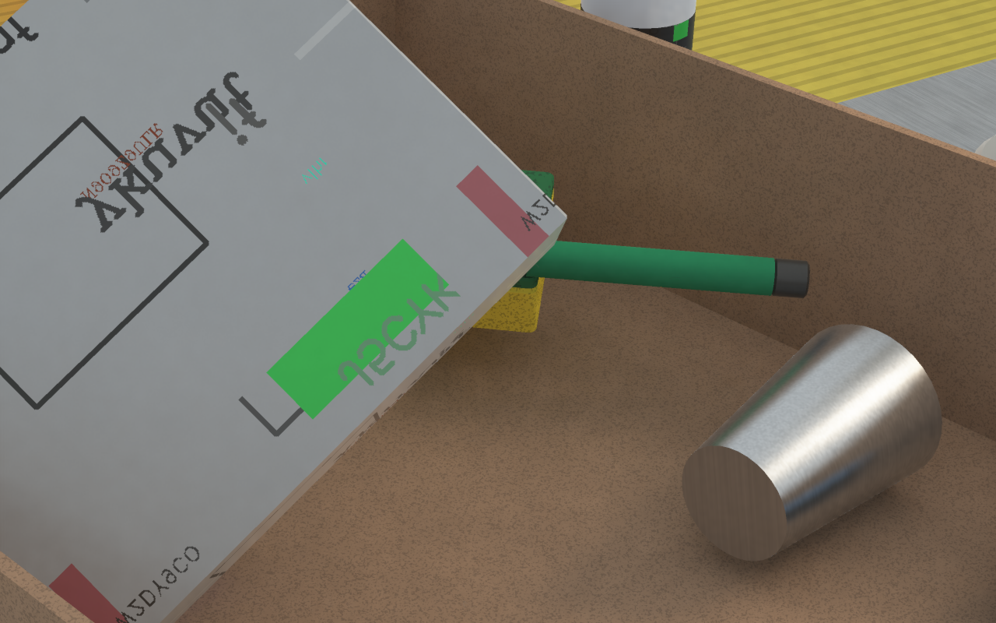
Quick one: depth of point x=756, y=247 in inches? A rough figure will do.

Estimated at 31 inches.

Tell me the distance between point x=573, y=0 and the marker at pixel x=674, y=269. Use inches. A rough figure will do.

approx 111 inches

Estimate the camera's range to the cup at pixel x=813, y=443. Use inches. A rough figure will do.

25 inches from the camera.

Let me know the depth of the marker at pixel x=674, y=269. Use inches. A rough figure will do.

That's 28 inches.

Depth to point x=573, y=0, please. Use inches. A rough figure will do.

Roughly 136 inches.

